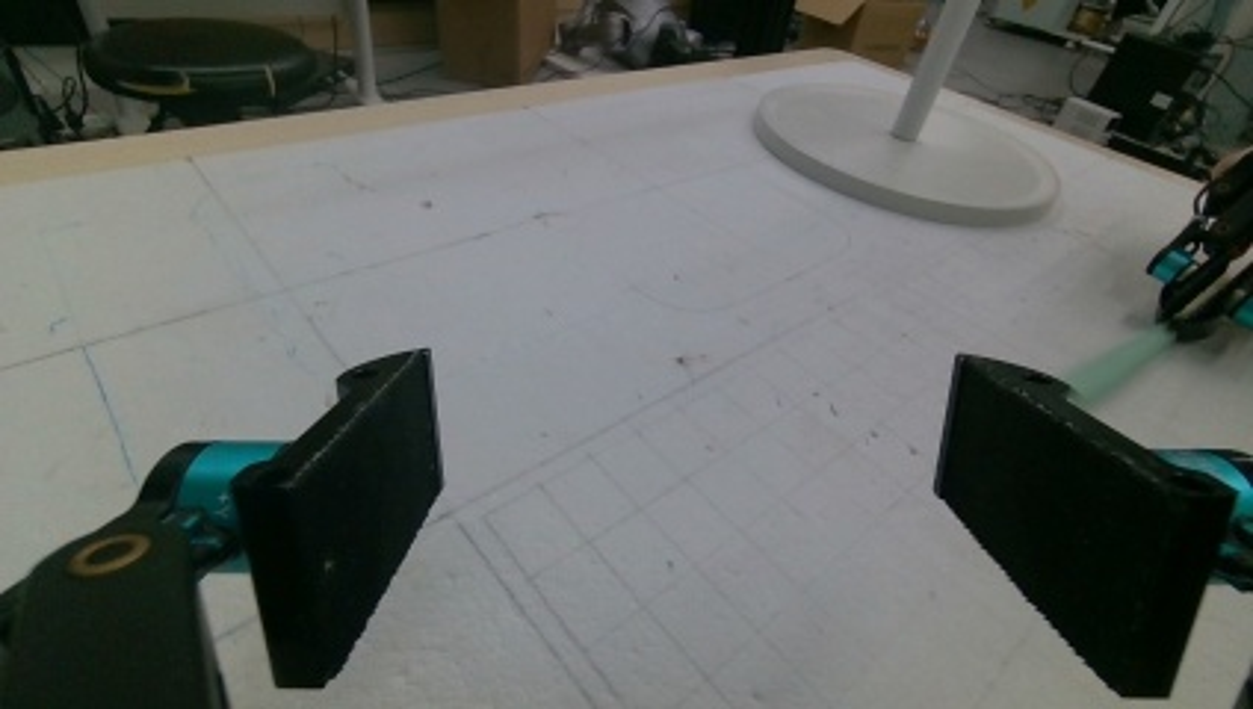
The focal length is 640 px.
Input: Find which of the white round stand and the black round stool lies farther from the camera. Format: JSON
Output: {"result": "black round stool"}
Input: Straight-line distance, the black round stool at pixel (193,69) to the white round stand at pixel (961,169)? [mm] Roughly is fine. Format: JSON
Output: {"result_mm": 1050}
